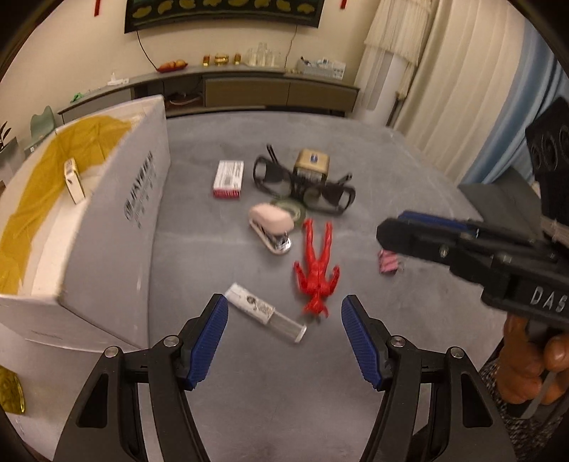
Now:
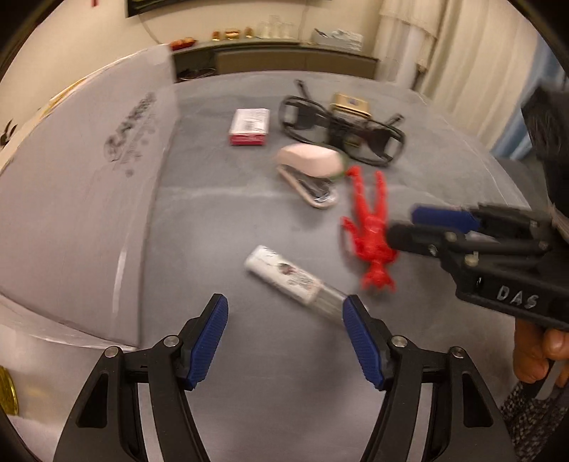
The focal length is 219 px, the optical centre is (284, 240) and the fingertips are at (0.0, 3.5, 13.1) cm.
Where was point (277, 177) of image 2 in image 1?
[248, 228]
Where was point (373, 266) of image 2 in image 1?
[314, 298]
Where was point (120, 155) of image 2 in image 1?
[132, 213]
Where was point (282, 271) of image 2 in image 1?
[250, 301]
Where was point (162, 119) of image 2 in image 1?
[158, 171]
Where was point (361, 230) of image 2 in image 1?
[306, 272]
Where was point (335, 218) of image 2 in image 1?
[289, 262]
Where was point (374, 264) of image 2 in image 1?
[314, 297]
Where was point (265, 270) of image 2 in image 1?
[237, 301]
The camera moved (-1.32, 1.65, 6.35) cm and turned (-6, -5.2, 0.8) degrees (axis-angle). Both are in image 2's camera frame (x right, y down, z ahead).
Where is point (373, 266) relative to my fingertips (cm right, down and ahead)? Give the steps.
In image 1: (314, 298)
Lens distortion: too large to triangulate
Depth by eye ≈ 13.8 cm
Right of the camera ≈ 6.0 cm
Down from the camera ≈ 1.7 cm
Offset = (right, down, depth) − fingertips = (6.0, 1.7, 13.8) − (0.0, 3.5, 13.1) = (6.0, -1.8, 0.7) cm
Between the fingers? no
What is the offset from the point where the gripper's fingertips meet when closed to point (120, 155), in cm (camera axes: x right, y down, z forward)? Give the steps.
In image 1: (132, 213)
Lens distortion: too large to triangulate
Depth by eye ≈ 11.2 cm
Right of the camera ≈ -11.4 cm
Down from the camera ≈ -6.0 cm
Offset = (right, down, depth) − fingertips = (-11.4, -6.0, 11.2) − (0.0, 3.5, 13.1) = (-11.4, -9.5, -1.9) cm
Between the fingers? no
